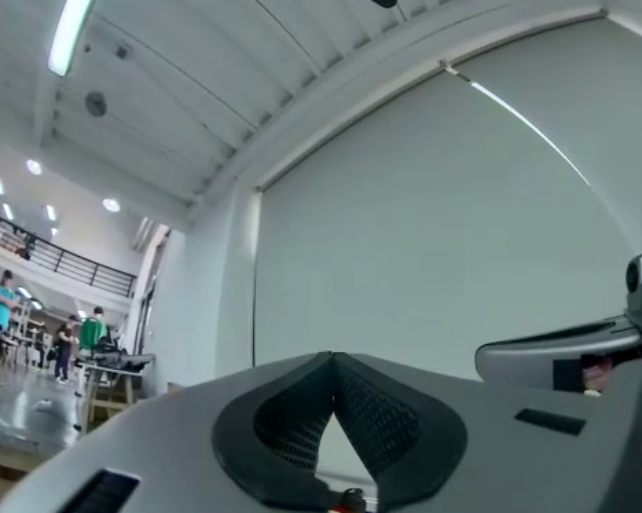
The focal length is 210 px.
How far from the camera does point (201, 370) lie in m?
1.090

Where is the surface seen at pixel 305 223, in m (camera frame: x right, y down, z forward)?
(-0.094, -0.202, 1.257)

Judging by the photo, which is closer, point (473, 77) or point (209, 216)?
point (473, 77)

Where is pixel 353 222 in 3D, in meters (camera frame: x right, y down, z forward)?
(0.164, -0.172, 1.015)

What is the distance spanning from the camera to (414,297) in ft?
2.327

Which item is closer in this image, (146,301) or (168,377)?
(168,377)

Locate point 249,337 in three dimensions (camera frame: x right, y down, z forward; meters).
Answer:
(-0.448, 0.509, 1.226)

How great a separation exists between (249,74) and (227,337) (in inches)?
72.21

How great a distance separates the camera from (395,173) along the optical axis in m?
0.943

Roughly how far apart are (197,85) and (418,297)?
204.2cm

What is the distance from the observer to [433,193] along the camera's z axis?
77.9cm

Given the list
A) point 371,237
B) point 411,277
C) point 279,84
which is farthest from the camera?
point 279,84

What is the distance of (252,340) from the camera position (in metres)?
1.229

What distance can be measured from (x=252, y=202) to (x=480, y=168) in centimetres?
162.7

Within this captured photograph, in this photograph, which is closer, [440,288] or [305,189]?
[440,288]

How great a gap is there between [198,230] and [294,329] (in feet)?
5.382

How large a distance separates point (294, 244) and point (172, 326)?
4.916ft

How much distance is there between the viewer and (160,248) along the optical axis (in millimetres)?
5637

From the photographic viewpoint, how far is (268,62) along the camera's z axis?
114.8cm

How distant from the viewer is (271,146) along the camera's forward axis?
157.9cm

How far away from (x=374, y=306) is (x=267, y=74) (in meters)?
1.738

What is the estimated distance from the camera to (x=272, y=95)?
54.23 inches

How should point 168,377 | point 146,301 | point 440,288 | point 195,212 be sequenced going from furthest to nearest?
point 146,301 > point 195,212 > point 168,377 > point 440,288
